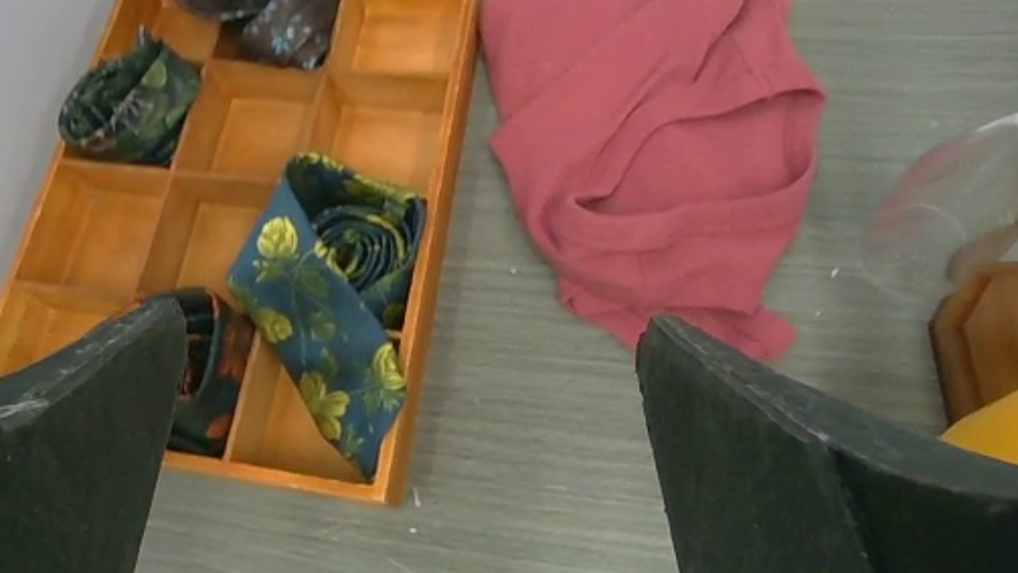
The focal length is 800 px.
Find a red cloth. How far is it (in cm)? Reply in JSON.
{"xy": [654, 148], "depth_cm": 47.6}
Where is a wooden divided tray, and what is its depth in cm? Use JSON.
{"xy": [432, 207], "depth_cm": 45.8}
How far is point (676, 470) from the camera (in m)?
0.13
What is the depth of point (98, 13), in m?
0.61
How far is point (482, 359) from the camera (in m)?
0.47
